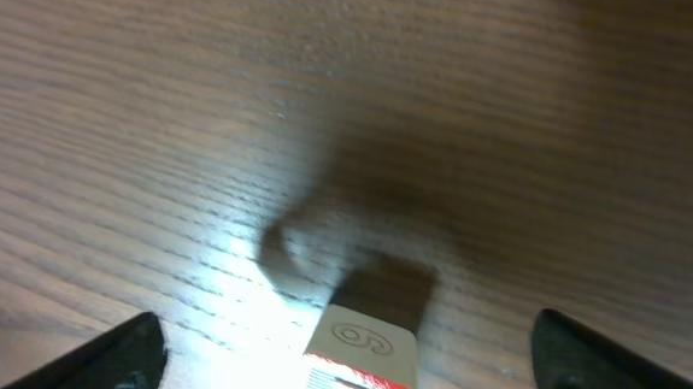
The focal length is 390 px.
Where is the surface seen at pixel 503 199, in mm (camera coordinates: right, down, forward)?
(45, 1, 114)

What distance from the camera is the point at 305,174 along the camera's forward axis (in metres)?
0.122

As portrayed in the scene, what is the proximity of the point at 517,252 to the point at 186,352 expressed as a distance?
0.116 meters

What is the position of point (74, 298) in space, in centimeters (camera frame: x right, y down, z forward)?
(-10.0, 3.8, 14.0)

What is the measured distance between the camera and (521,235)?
0.114 meters

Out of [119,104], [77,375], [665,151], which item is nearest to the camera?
[77,375]

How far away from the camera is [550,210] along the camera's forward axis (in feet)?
0.368

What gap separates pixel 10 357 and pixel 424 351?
0.519 ft

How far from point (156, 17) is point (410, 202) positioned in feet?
0.322

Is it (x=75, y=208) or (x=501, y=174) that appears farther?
(x=75, y=208)

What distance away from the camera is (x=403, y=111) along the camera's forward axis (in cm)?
11.5

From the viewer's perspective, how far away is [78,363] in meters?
0.069

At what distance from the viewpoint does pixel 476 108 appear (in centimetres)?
11.2

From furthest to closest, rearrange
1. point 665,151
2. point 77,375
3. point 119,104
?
point 119,104, point 665,151, point 77,375

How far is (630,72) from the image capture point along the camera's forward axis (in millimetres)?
105

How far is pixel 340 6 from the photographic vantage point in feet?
0.373

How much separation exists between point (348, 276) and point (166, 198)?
0.216 feet

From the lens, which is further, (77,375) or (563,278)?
(563,278)

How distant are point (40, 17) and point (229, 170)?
81 millimetres

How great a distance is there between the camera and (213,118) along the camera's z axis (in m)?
0.123

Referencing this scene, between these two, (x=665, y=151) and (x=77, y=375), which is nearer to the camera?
(x=77, y=375)

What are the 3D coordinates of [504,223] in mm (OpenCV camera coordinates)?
(46, 8, 115)

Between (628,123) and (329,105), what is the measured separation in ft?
0.272
